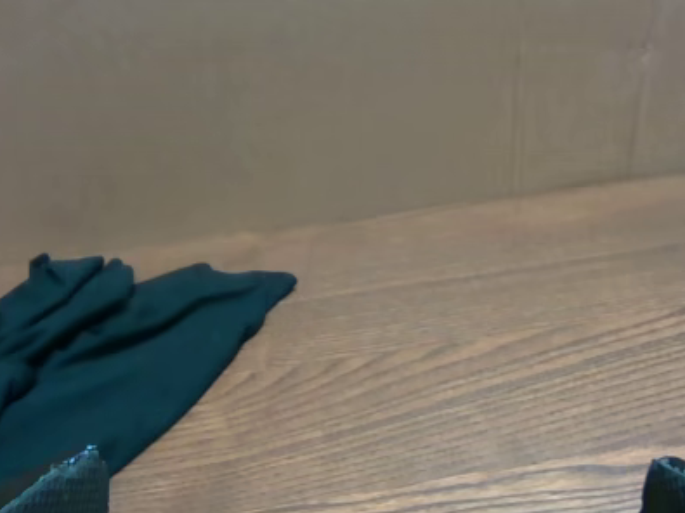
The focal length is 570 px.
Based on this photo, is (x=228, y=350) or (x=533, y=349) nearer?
(x=533, y=349)

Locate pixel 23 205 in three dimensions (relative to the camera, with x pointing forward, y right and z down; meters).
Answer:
(0.591, -0.322, -0.051)

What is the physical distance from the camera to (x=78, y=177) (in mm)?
580

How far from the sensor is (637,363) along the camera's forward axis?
14.16 inches

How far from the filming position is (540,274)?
18.75 inches

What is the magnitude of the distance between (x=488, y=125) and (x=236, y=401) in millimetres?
388

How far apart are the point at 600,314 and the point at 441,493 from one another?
8.11 inches

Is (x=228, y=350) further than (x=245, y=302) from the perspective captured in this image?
No

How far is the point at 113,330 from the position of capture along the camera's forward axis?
0.443 m

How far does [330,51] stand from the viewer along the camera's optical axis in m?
0.540

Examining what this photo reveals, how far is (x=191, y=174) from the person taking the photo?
0.587 m

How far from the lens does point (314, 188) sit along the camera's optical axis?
0.607 metres

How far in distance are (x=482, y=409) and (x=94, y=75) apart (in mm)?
448

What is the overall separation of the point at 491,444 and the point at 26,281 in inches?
17.48

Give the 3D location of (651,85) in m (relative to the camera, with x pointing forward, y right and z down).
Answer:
(0.591, 0.333, -0.184)

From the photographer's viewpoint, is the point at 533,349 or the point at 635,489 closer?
the point at 635,489

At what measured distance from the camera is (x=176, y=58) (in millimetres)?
530
